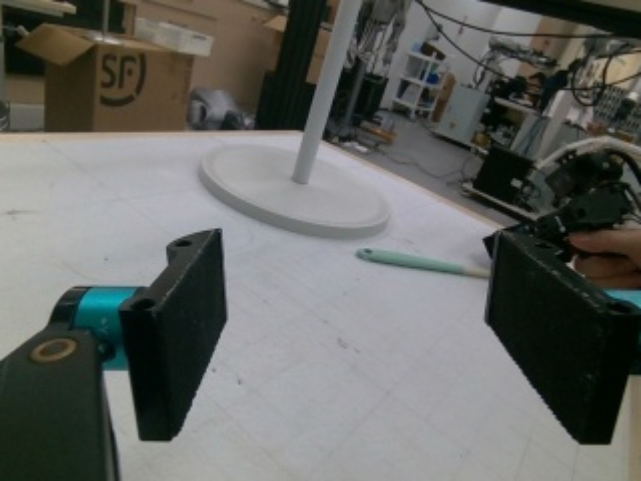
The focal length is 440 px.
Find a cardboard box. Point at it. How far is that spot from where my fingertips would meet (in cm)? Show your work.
Where the fingertips would meet: pixel (353, 268), depth: about 11.4 cm
Cardboard box: pixel (117, 85), depth: about 164.8 cm
Ahead = object depth - fingertip depth = 164.8 - 11.4 = 153.4 cm
Right of the fingertips: about -77.1 cm
Down from the fingertips: about -59.7 cm
Total distance = sqrt(ahead^2 + right^2 + down^2) = sqrt(153.4^2 + (-77.1)^2 + (-59.7)^2) = 181.8 cm
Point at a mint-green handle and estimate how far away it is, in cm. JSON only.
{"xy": [391, 257], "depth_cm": 38.4}
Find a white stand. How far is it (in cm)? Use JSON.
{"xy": [321, 205], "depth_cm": 42.6}
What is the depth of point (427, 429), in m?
0.223
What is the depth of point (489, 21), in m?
4.392
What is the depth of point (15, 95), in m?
2.178
